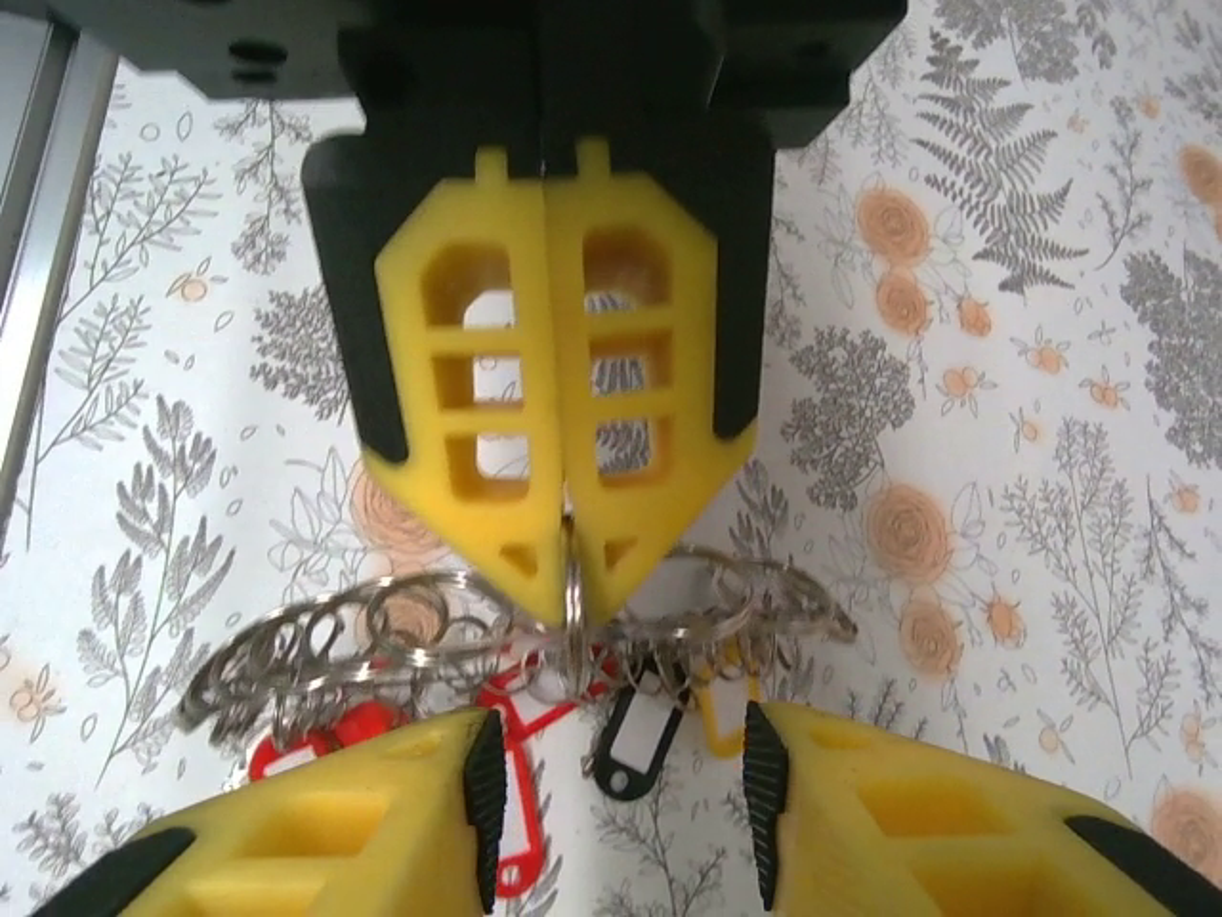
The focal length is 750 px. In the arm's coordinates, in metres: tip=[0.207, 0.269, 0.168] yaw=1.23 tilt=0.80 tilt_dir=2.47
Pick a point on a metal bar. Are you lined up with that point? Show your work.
Metal bar: at (52, 125)
Where the gripper would land if it went straight down: (466, 715)
Gap right in the image ~ -0.149 m
Gap up in the image ~ 0.192 m
Image right, in the arm's axes = (cos(yaw), sin(yaw)) = (cos(1.23), sin(1.23)) = (0.334, 0.942)
Image up, in the arm's axes = (-sin(yaw), cos(yaw)) = (-0.942, 0.334)
Move = gap right * image right + gap up * image up = -0.149 * (0.334, 0.942) + 0.192 * (-0.942, 0.334) = (-0.231, -0.076) m
Goal = tip + move = (0.207, 0.269) + (-0.231, -0.076) = (-0.024, 0.193) m
Length of the move = sqrt((-0.231)**2 + (-0.076)**2) = 0.243 m
Lined up (within 0.02 m)? 0.243 >= 0.02, so no
